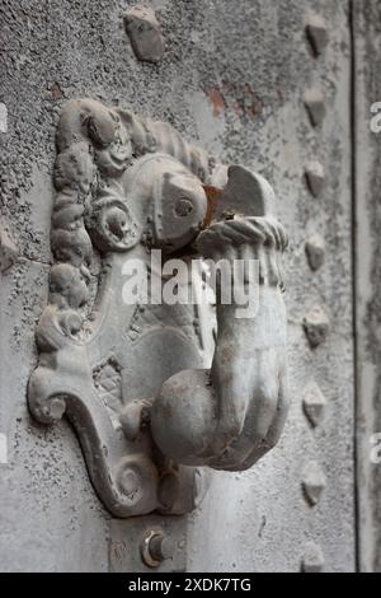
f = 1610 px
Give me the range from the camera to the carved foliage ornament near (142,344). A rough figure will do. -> Close to 697 mm.
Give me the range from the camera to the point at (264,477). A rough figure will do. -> Close to 780 mm.
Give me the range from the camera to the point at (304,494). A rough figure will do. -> Close to 810 mm.
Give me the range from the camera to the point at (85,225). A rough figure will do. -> Close to 677 mm.
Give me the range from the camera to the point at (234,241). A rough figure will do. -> Close to 668 mm.
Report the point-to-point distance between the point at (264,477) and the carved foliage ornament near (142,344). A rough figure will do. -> They're about 121 mm apart.
